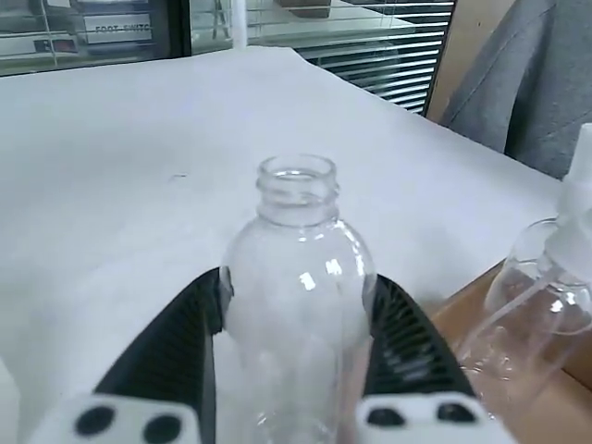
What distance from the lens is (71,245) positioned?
0.968ft

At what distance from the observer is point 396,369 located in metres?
0.091

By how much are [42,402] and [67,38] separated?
0.572 metres

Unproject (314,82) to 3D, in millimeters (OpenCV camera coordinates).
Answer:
(14, -204, 611)

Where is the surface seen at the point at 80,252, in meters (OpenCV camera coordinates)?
(-0.156, 0.021, 0.291)

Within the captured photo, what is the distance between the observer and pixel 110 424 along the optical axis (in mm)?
71

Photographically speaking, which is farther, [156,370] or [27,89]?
[27,89]

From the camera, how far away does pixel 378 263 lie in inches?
12.55

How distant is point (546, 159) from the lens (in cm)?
46.9

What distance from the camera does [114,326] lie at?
0.248 meters

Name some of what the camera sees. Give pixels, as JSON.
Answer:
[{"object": "open bottle", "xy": [296, 277]}]

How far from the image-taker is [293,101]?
0.547m

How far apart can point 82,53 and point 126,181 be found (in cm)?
37.9

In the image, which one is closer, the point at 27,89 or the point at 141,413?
the point at 141,413

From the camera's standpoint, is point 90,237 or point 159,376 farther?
point 90,237

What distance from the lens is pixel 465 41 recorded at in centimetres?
98.0

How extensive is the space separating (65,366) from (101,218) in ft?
0.421
